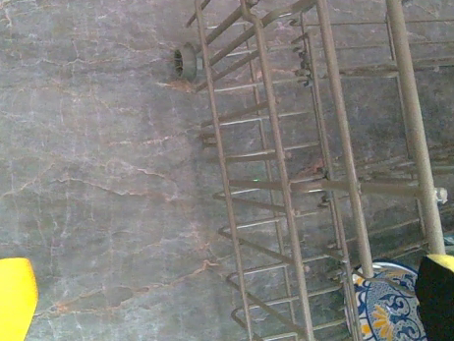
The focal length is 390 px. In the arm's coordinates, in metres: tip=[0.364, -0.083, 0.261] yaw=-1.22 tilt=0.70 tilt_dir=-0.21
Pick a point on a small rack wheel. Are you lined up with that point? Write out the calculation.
Small rack wheel: at (188, 61)
Going straight down, the gripper lands at: (105, 212)
Error right in the image: about 0.059 m
Error up in the image: about 0.124 m
Image right, in the arm's axes = (cos(yaw), sin(yaw)) = (cos(-1.22), sin(-1.22)) = (0.344, -0.939)
Image up, in the arm's axes = (-sin(yaw), cos(yaw)) = (0.939, 0.344)
Move = error right * image right + error up * image up = 0.059 * (0.344, -0.939) + 0.124 * (0.939, 0.344) = (0.137, -0.013) m
New position = tip + move = (0.364, -0.083) + (0.137, -0.013) = (0.501, -0.096) m
Distance to move = sqrt(0.137^2 + (-0.013)^2) = 0.138 m
Lined up (within 0.02 m)? 0.138 >= 0.02, so no
